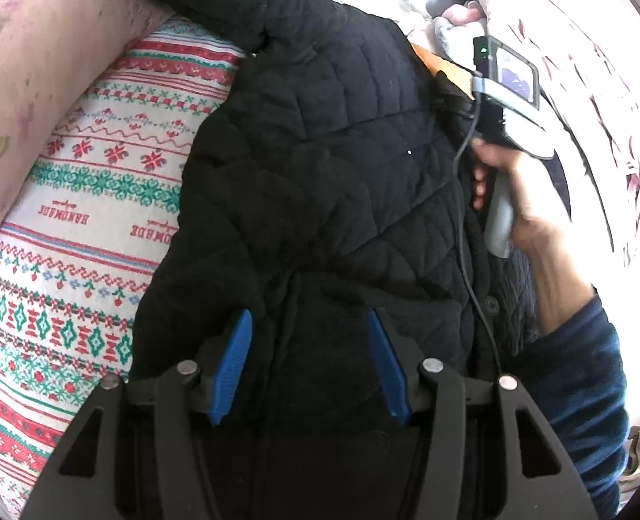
Q: Which of these is closer to the viewer: the surface at (257,146) or the surface at (126,323)?
A: That would be the surface at (126,323).
Q: Can you tell how much farther the camera is from the surface at (507,118) than from the surface at (114,119)?
A: That's about 5.3 centimeters.
Q: What's the camera depth reading for the surface at (216,136)?
A: Roughly 12.5 centimeters.
Q: Okay, the surface at (449,387) versus the surface at (319,283): which one's closer to the camera?
A: The surface at (449,387) is nearer.
Q: For the log: distance between the surface at (449,387) and the surface at (114,119)?
A: roughly 20.4 centimeters
